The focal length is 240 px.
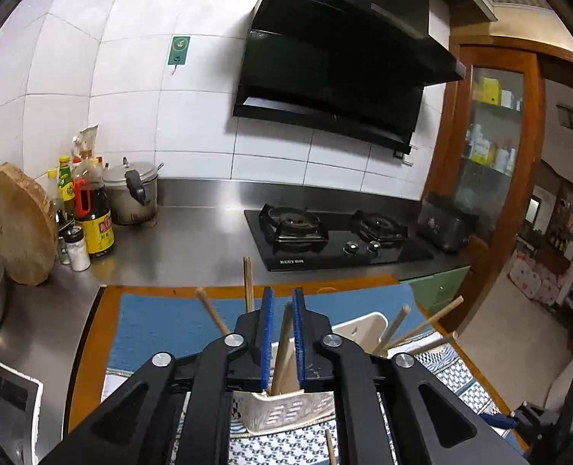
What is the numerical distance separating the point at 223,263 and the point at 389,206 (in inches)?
39.99

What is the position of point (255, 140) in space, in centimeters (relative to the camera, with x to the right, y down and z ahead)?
(-12.5, -37.8, 90.4)

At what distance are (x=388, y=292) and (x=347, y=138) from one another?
768mm

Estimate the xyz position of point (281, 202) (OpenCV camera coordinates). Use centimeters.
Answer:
(-2.0, -13.3, 104.3)

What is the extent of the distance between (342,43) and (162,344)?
3.638 ft

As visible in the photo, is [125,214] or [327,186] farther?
[327,186]

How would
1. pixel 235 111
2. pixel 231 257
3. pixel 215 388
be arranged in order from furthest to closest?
pixel 235 111
pixel 231 257
pixel 215 388

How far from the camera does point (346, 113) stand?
0.893 metres

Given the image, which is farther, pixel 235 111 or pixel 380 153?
pixel 380 153

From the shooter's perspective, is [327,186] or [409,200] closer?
[327,186]

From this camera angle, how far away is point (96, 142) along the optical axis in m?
0.672

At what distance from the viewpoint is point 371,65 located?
30.89 inches

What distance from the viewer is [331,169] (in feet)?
3.510

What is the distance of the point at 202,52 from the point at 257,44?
0.708 feet

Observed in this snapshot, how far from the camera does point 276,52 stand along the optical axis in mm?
682

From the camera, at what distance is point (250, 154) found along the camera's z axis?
92.7cm

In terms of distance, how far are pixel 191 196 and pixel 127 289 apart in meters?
0.548

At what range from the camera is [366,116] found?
0.910 meters

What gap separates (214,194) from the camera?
0.934 m

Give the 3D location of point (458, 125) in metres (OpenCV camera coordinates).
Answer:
(1.042, -0.650, 1.032)

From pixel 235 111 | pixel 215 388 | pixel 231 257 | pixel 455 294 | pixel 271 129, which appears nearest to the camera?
pixel 215 388

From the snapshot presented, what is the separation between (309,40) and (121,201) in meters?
0.893

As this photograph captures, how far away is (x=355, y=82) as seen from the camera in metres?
0.815
